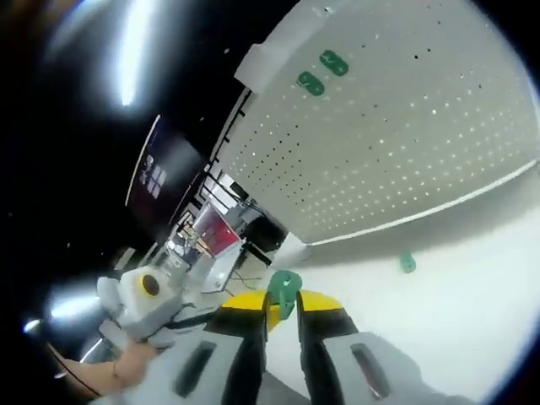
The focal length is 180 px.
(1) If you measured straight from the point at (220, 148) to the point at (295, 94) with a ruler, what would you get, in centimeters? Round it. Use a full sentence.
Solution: The direct distance between the point at (220, 148) and the point at (295, 94) works out to 540 centimeters.
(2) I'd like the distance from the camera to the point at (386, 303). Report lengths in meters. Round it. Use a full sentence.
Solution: From the viewpoint of this photo, the point at (386, 303) is 0.22 meters away.
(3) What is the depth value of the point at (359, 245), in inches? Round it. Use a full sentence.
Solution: The camera sees the point at (359, 245) at a depth of 15 inches.
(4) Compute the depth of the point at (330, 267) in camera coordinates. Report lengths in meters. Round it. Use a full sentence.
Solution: From the lens, the point at (330, 267) is about 0.41 meters away.
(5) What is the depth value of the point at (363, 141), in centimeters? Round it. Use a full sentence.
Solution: The camera sees the point at (363, 141) at a depth of 25 centimeters.
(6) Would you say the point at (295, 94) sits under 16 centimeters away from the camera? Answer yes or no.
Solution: no
